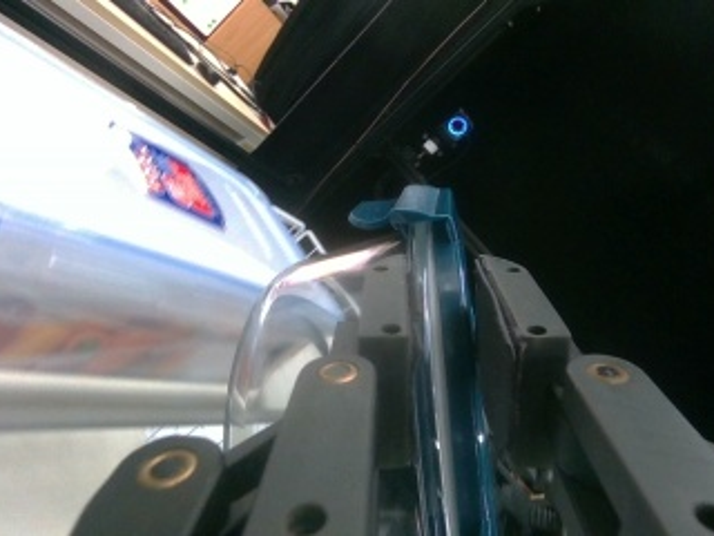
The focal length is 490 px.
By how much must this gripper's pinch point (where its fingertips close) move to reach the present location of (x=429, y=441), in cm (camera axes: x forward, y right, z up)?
(-2.6, -0.6, -2.4)

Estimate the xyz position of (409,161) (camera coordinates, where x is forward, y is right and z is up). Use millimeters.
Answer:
(1430, 157, 314)

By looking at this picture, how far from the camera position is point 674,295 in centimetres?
104.2

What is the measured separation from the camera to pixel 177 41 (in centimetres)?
151.7

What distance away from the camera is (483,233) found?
4.285 ft

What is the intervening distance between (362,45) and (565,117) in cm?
57.4

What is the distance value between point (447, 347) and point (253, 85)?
6.850 feet

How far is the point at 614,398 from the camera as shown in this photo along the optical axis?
62mm

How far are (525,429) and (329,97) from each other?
136.6cm

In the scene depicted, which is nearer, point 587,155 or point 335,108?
point 587,155

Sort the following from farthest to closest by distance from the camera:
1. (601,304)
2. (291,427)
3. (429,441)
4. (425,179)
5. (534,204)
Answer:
(425,179), (534,204), (601,304), (429,441), (291,427)

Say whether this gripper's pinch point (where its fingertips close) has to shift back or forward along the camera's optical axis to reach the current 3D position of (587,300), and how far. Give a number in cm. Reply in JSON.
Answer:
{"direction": "forward", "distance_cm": 102.8}

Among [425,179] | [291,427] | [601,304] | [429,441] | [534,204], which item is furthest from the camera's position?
[425,179]

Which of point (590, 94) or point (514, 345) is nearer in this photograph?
point (514, 345)

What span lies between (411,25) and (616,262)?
32.37 inches

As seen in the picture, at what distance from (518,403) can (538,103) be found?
1380 mm

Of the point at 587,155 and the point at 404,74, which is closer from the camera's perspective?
the point at 587,155

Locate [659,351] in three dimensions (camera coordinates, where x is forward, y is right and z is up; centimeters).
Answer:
(104.3, 68.6, -19.0)

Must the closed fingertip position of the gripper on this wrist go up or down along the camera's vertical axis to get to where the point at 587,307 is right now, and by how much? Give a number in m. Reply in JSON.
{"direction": "down", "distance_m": 0.088}

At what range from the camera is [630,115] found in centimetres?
114.7

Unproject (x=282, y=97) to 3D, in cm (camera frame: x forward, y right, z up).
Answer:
(189.9, -28.5, 66.0)

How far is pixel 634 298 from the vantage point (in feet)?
3.564

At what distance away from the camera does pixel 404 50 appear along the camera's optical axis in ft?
4.366

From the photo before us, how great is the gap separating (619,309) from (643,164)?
35.6 cm

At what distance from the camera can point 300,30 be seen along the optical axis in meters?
1.898

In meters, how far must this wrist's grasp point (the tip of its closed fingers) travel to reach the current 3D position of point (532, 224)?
1.217

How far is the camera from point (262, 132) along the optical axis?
5.282 feet
